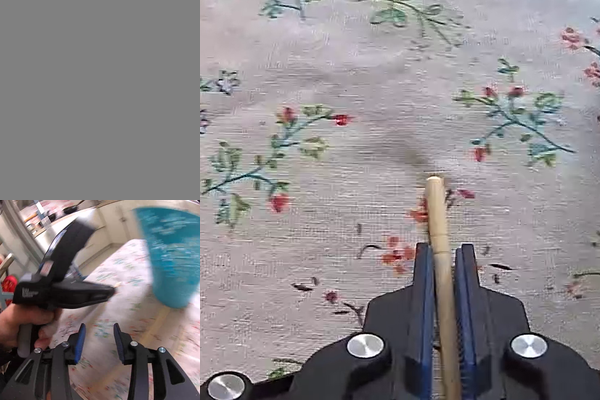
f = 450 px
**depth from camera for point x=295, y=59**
About 6.0 inches.

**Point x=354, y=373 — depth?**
About 3.0 inches.

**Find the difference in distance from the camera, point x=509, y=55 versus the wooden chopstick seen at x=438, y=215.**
About 0.9 inches.

